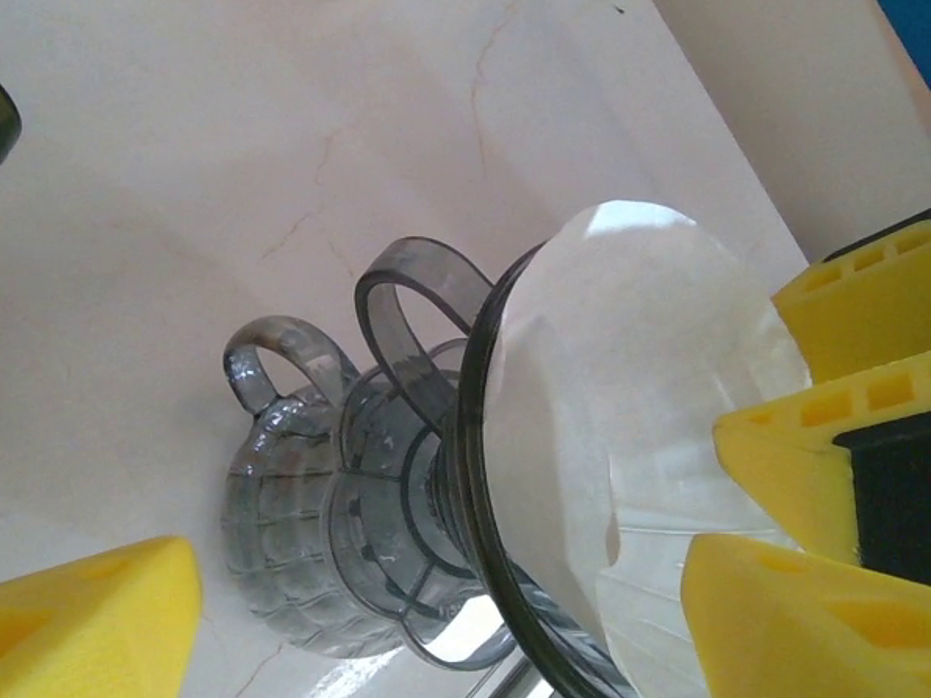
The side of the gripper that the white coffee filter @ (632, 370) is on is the right.
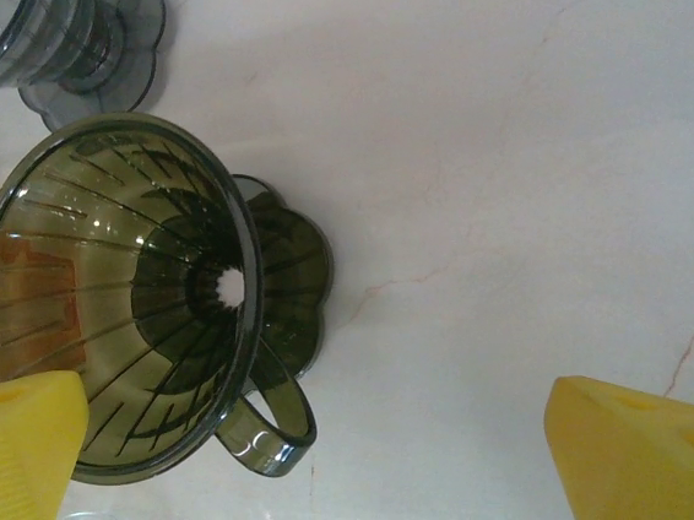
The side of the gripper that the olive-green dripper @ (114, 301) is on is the left.
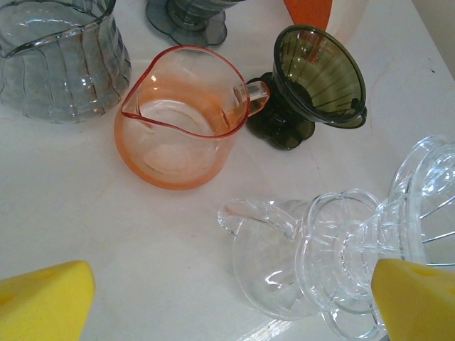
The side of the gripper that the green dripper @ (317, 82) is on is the right.
